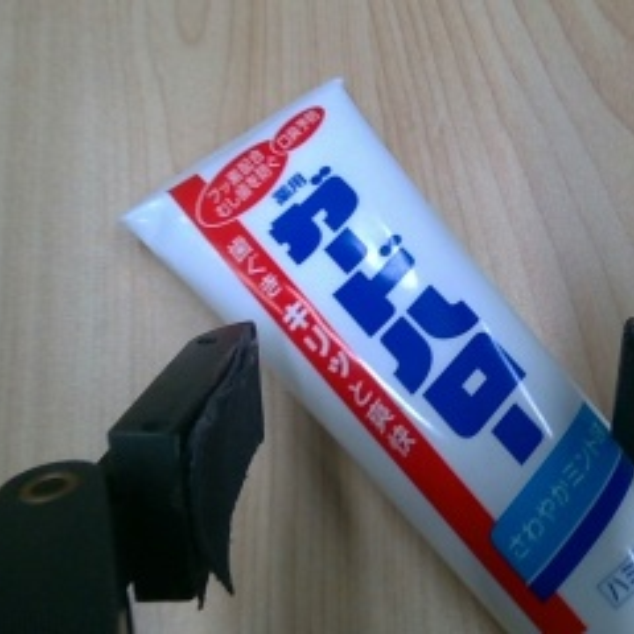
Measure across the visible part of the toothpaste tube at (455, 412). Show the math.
Actual span ~ 4.0 cm
Edge pixels: (375, 476), (539, 347)
Span in the image = sqrt((539 - 375)**2 + (476 - 347)**2) = 209 px
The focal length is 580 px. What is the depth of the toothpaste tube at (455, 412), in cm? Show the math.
Distance = focal length * actual span / span in the image = 580 * 4.0 / 209 = 11.1 cm
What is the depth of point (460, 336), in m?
0.107
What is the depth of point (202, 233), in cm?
11.9
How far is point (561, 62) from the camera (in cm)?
16.5
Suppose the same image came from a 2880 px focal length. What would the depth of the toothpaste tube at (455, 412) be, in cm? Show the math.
Distance = focal length * actual span / span in the image = 2880 * 4.0 / 209 = 55.1 cm
